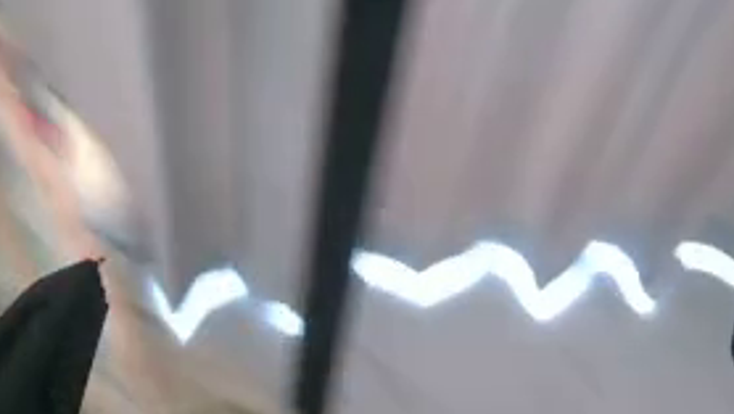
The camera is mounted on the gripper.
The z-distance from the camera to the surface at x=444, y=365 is 1.3 m.
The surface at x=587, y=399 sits 1.3 m from the camera.
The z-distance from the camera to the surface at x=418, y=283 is 1.4 m.
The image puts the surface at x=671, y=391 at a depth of 1.3 m.
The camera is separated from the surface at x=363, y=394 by 1.3 m.
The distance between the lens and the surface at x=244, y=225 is 1.2 m.
